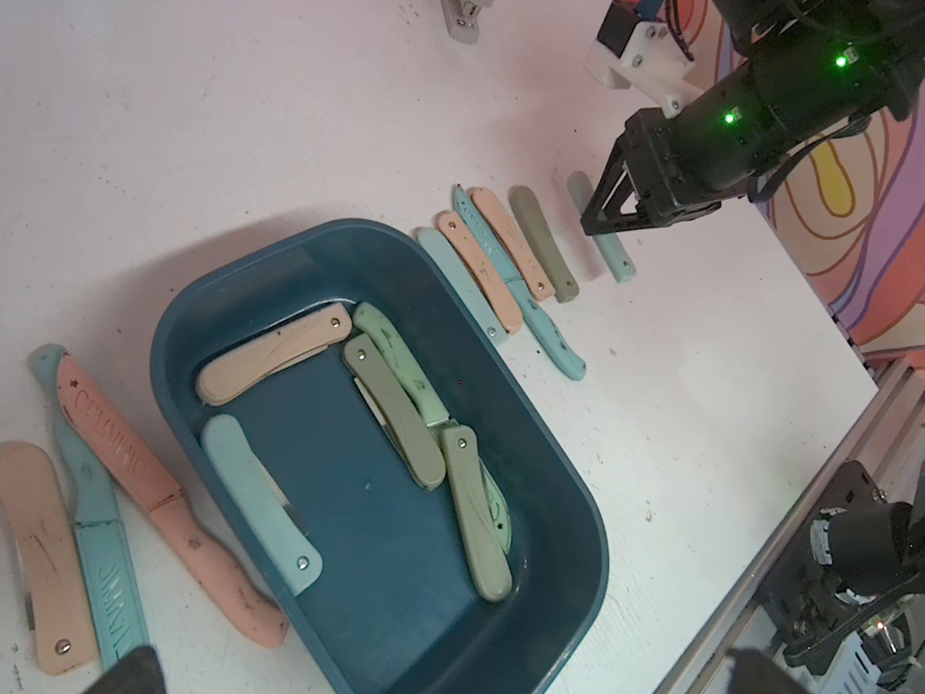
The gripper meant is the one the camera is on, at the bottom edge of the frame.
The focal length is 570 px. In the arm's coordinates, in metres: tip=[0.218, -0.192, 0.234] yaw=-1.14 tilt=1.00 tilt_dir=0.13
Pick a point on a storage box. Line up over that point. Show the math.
Storage box: at (555, 562)
Spot straight below the gripper: (246, 667)
Offset right in the picture ≈ 0.164 m
Offset up in the picture ≈ 0.051 m
Picture right, in the arm's axes = (cos(yaw), sin(yaw)) = (cos(-1.14), sin(-1.14)) = (0.418, -0.909)
Picture up, in the arm's axes = (-sin(yaw), cos(yaw)) = (0.909, 0.418)
Move = offset right × picture right + offset up × picture up = 0.164 × (0.418, -0.909) + 0.051 × (0.909, 0.418) = (0.115, -0.128) m
Goal = tip + move = (0.218, -0.192) + (0.115, -0.128) = (0.333, -0.320) m
Length of the move = √(0.115² + (-0.128)²) = 0.172 m
Lined up to begin with (within 0.02 m)? 0.172 ≥ 0.02, so no
